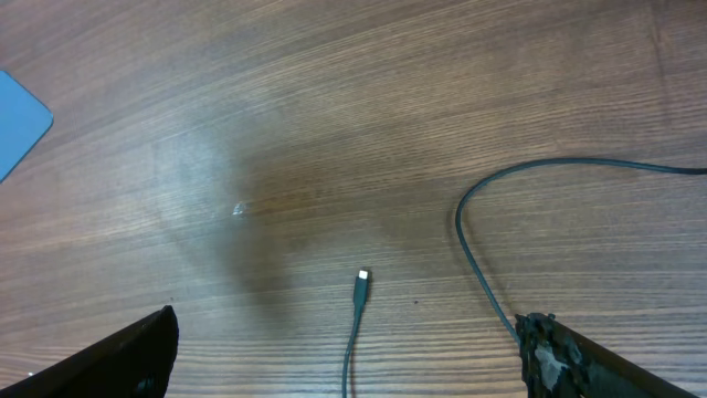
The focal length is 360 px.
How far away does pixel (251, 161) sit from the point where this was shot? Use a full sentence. In camera coordinates, pixel (251, 161) has a depth of 37.1 centimetres.
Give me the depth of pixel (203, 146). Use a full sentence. As far as I can tell, pixel (203, 146) is 39.3 centimetres from the camera.
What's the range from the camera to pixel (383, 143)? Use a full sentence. Seen from the camera, pixel (383, 143) lies at a depth of 32.7 centimetres.
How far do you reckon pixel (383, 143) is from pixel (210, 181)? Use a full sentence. As the crow flies, pixel (383, 143) to pixel (210, 181) is 19.3 centimetres.
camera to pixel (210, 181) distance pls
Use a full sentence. As far as I can tell, pixel (210, 181) is 38.5 centimetres from the camera.
